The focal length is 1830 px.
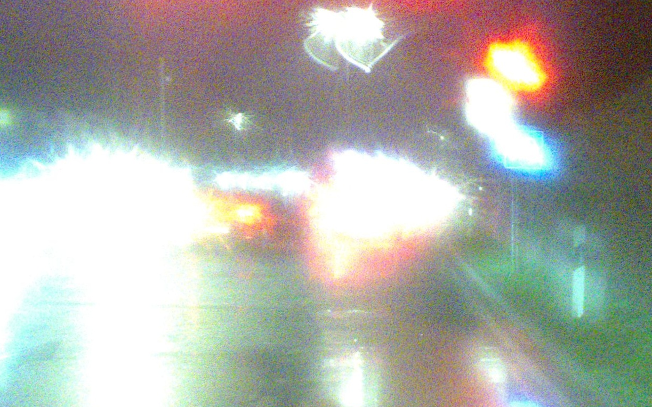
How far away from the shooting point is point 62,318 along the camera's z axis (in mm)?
38047

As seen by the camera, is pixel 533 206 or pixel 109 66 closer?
pixel 533 206

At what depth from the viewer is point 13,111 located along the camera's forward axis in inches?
1505

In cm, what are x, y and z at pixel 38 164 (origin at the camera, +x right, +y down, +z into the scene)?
(-601, -80, 3833)

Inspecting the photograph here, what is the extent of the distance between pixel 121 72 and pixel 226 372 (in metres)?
24.2

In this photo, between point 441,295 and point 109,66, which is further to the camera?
point 109,66

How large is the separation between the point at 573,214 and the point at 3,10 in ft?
48.6

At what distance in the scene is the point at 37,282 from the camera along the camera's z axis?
126ft

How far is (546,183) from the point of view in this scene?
2860 centimetres

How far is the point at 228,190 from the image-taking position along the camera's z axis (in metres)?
40.4

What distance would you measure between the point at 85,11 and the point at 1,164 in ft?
11.8

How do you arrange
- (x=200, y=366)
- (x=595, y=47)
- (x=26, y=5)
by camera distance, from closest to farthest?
(x=200, y=366)
(x=595, y=47)
(x=26, y=5)

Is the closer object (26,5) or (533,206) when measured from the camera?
(533,206)

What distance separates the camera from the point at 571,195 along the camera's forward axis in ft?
93.7

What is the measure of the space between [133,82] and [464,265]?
40.0 ft

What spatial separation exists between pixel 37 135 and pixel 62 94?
99 cm

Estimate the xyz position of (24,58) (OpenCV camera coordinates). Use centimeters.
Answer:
(-626, -300, 3823)

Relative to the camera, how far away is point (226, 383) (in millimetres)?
14249

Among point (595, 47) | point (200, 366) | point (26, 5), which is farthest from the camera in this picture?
point (26, 5)

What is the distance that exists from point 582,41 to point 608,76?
0.68 m

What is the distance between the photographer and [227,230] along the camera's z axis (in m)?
40.3

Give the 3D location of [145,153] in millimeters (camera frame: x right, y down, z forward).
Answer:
(-3818, -1058, 38761)

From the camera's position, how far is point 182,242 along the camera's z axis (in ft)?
133
